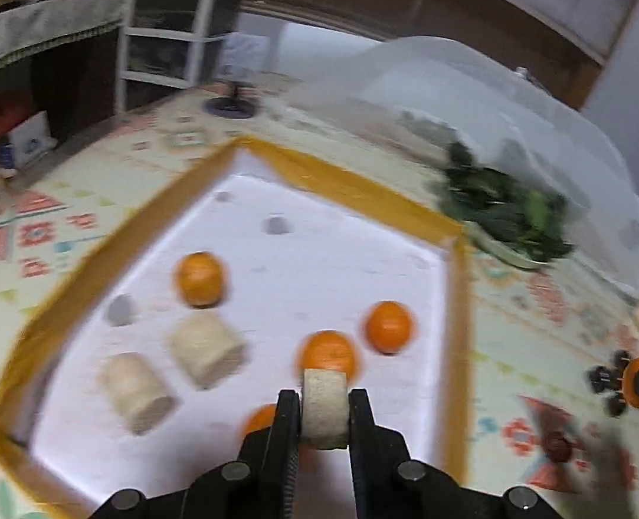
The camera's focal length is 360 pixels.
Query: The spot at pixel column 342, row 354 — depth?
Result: 193 mm
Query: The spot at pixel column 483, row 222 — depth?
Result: 369 mm
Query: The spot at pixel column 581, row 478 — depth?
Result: 202 mm
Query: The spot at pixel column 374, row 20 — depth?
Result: 1308 mm
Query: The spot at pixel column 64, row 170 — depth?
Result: 292 mm
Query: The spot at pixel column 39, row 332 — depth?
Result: 143 mm
